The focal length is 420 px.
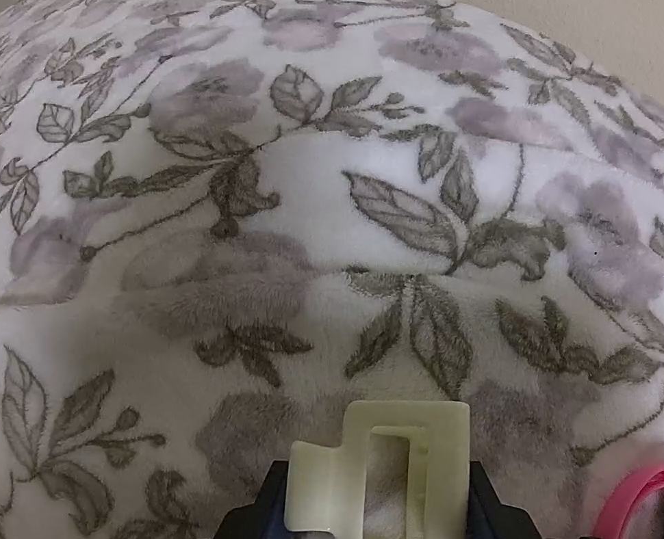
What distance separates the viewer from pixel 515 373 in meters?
0.14

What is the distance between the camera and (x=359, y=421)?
10.3cm

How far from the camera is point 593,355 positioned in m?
0.14

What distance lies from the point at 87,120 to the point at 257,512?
0.736 feet

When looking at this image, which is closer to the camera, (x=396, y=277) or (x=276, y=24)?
(x=396, y=277)

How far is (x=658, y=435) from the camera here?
123 mm

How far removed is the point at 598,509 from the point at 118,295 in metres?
0.20

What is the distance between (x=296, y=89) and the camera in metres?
0.20

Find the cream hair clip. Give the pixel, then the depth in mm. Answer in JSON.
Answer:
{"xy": [381, 497], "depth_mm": 100}

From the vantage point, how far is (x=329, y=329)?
0.462 feet

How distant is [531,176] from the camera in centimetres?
17.5

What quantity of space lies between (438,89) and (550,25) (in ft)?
0.51

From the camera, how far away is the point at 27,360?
0.13m

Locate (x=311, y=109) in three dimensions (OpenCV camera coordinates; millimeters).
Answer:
(-11, -79, 196)

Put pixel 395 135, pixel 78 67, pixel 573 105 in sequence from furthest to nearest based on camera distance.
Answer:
pixel 78 67 → pixel 573 105 → pixel 395 135

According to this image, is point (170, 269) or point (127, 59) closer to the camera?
point (170, 269)

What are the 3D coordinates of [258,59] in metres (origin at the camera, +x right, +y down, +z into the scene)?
(-0.044, -0.123, 0.220)
